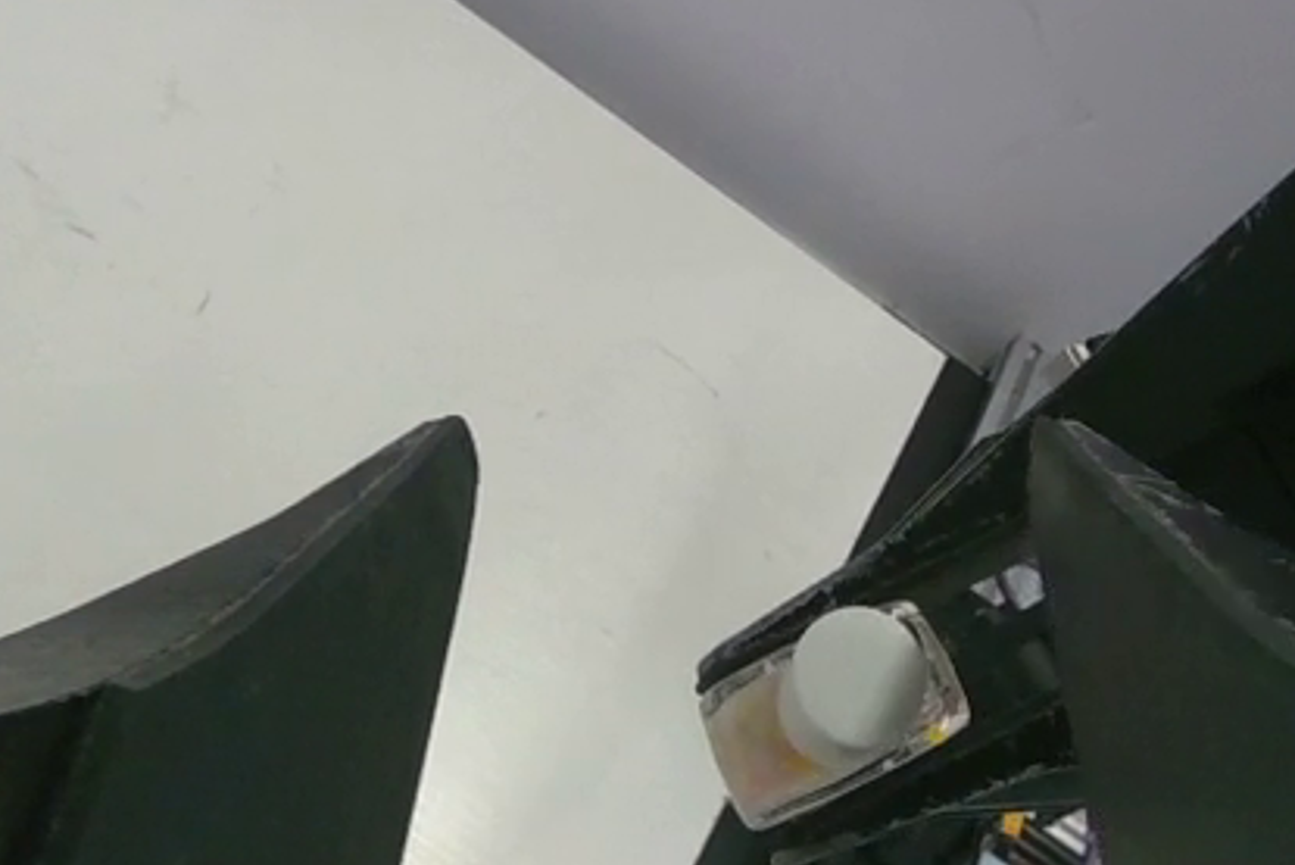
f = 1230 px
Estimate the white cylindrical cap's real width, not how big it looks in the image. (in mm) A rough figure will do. Around 18 mm.
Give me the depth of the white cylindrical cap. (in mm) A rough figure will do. Around 159 mm.
